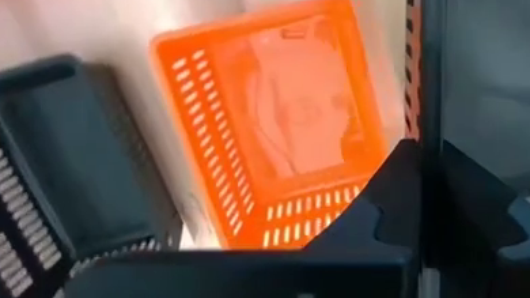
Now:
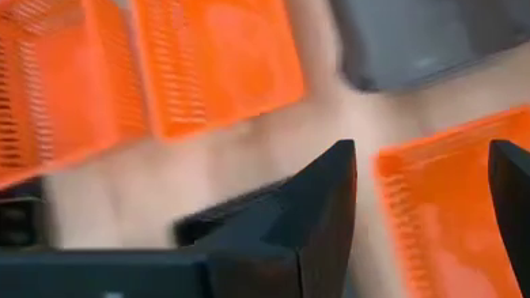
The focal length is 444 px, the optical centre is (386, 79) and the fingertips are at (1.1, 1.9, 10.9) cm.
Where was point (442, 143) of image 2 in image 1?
[240, 27]
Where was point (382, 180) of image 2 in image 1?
[165, 66]
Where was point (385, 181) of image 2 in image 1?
[169, 68]
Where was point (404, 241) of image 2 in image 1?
[197, 125]
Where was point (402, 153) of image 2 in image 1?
[191, 39]
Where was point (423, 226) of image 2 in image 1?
[225, 105]
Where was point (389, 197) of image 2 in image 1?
[175, 83]
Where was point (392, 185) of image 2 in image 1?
[178, 71]
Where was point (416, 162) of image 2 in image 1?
[210, 43]
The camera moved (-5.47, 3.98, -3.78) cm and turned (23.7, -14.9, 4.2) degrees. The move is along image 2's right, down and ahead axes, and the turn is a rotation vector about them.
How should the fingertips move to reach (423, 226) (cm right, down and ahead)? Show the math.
Same point in image 1: (225, 105)
Lens distortion: small
Without the rotation = (225, 105) rotated by (-23.7, 14.9, -4.2) degrees = (346, 307)
Shift in y = 307 - 226 = 81 px
Pixels from centre = 307 - 79 = 228 px
Depth = (focal length × move down - pixels from centre × move ahead) / shift = (444 × 3.98 - 228 × (-3.78)) / 81 = (1767.12 - (-861.84)) / 81 = 2628.96 / 81 = 32.5 cm
Right of the camera = (x - centre x) × depth / focal length = (423 - 386) × 32.5 / 444 = 2.7 cm
Down from the camera = (y - centre y) × depth / focal length = (226 - 79) × 32.5 / 444 = 10.8 cm
From the fingertips = (right, down, depth) - fingertips = (2.7, 10.8, 32.5) - (1.1, 1.9, 10.9) = (1.6, 8.9, 21.6) cm
Between the fingers? no
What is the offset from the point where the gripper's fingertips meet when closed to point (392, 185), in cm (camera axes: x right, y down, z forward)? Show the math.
Same point in image 1: (178, 71)
Lens distortion: small
Without the rotation = (178, 71) rotated by (-23.7, 14.9, -4.2) degrees = (303, 269)
Shift in x = 303 - 392 = -89 px
Pixels from centre = 303 - 386 = -83 px
Depth = (focal length × move right - pixels from centre × move ahead) / shift = (444 × (-5.47) - (-83) × (-3.78)) / (-89) = (-2428.68 - 313.74) / (-89) = -2742.42 / (-89) = 30.8 cm
Right of the camera = (x - centre x) × depth / focal length = (392 - 386) × 30.8 / 444 = 0.4 cm
Down from the camera = (y - centre y) × depth / focal length = (185 - 79) × 30.8 / 444 = 7.4 cm
From the fingertips = (right, down, depth) - fingertips = (0.4, 7.4, 30.8) - (1.1, 1.9, 10.9) = (-0.7, 5.5, 19.9) cm
Between the fingers? no
